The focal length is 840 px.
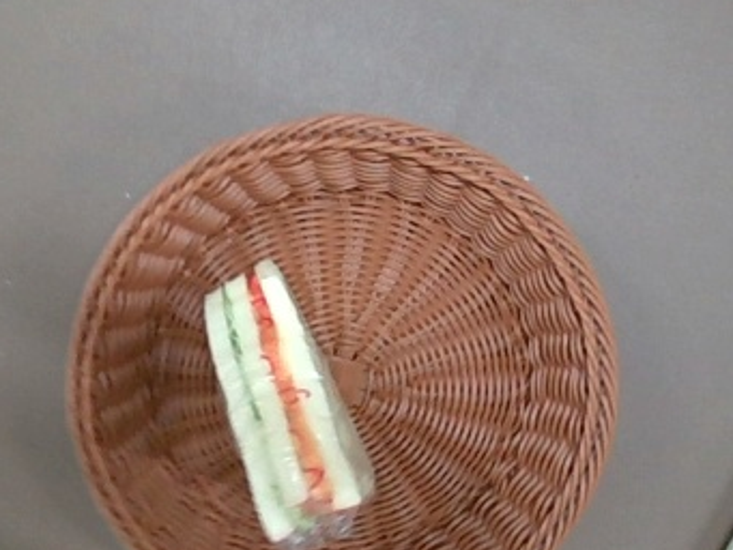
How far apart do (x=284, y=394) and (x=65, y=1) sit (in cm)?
25.6

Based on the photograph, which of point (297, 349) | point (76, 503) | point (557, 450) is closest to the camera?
point (297, 349)

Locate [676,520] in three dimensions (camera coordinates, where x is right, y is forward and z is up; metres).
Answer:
(0.189, 0.517, -0.152)

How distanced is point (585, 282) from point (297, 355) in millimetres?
152

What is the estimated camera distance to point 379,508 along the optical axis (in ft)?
1.618

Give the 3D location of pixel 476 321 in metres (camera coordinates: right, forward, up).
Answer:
(0.062, 0.484, -0.027)

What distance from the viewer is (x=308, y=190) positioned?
0.469m

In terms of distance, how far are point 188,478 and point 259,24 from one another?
26.5 centimetres

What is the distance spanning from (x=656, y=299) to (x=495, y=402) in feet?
0.368

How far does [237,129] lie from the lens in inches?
18.90

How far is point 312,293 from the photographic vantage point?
1.554ft

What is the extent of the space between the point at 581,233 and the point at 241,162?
0.202 metres

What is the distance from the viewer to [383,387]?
1.580 feet

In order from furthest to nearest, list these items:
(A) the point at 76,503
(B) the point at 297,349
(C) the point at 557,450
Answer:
(A) the point at 76,503
(C) the point at 557,450
(B) the point at 297,349

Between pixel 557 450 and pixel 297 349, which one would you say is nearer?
pixel 297 349

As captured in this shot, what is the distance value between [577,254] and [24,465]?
0.347 meters

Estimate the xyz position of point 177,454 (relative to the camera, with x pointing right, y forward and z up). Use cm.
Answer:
(-11.3, 48.4, -10.8)

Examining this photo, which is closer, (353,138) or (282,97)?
(353,138)

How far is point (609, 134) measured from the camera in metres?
0.491

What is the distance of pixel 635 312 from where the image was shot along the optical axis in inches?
19.79

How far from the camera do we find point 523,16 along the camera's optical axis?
48.2 centimetres

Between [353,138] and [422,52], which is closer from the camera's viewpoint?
[353,138]

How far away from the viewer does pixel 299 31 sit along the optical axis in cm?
47.6
